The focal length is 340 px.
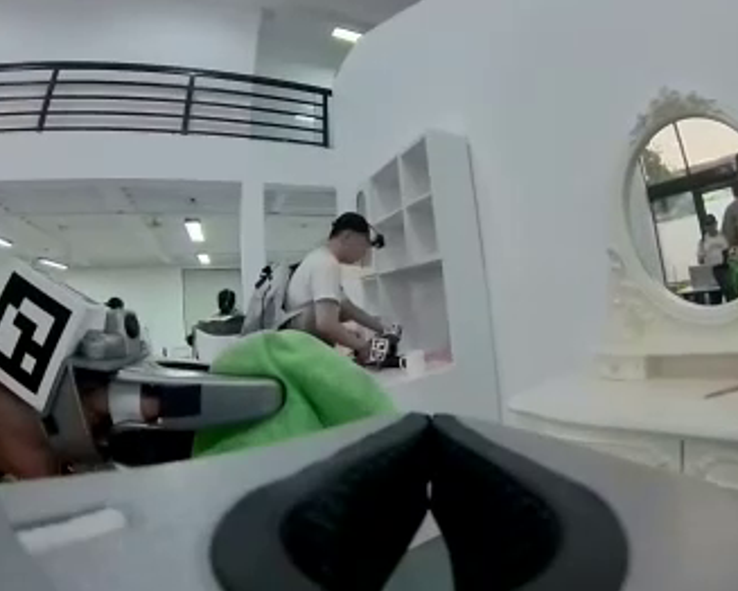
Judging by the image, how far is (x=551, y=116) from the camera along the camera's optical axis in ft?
3.838

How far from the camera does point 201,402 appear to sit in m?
0.198

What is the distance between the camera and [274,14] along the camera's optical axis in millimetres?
3698

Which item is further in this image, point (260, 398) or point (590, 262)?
point (590, 262)

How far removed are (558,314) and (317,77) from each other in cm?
433.2

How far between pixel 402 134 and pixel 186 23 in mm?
3403

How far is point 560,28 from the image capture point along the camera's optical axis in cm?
103.3

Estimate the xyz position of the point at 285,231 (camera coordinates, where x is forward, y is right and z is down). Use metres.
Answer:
(4.523, -1.136, -0.843)

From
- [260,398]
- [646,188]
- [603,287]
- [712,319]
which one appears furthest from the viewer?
[603,287]

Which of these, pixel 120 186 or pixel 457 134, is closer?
pixel 457 134

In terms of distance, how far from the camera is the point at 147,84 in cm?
296.2

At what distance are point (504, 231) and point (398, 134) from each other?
126.3 centimetres

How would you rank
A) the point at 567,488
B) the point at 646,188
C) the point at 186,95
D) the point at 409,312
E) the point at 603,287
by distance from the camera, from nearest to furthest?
1. the point at 567,488
2. the point at 646,188
3. the point at 603,287
4. the point at 409,312
5. the point at 186,95

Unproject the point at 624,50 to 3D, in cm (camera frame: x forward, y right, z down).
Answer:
(81.7, 91.2, -88.1)

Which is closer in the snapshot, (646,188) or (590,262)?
(646,188)

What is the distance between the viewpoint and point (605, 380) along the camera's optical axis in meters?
0.935

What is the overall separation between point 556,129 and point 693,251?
74.0 centimetres

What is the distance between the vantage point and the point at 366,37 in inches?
106.94

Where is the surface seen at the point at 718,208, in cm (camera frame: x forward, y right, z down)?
(68.4, 106.0, -23.0)

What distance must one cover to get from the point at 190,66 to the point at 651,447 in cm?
474.9

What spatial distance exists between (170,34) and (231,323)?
3530 millimetres

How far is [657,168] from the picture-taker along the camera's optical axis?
83.1 cm

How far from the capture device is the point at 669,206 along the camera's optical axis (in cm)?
82.7
